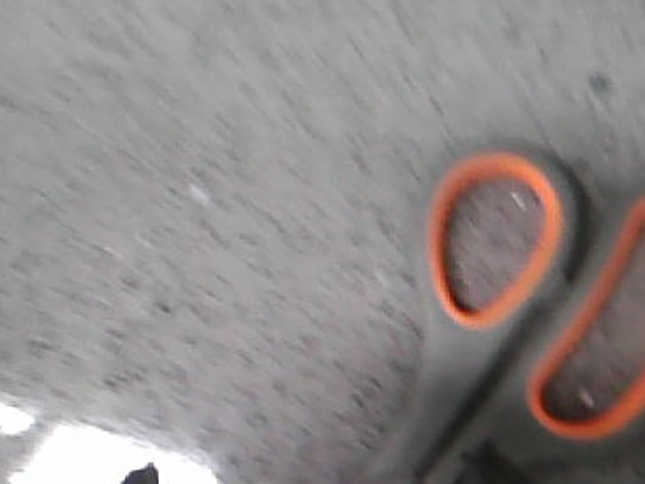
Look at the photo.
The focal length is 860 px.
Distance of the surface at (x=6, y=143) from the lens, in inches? 9.5 in from the camera.
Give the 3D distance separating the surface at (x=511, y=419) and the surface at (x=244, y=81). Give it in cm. Just about 11.4 cm.
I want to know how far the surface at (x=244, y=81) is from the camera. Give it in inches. Close to 9.4 in.
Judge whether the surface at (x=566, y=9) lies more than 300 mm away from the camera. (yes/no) no
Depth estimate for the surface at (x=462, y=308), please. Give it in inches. 8.7 in, roughly.
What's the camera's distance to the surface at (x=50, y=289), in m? Maybe 0.233 m.
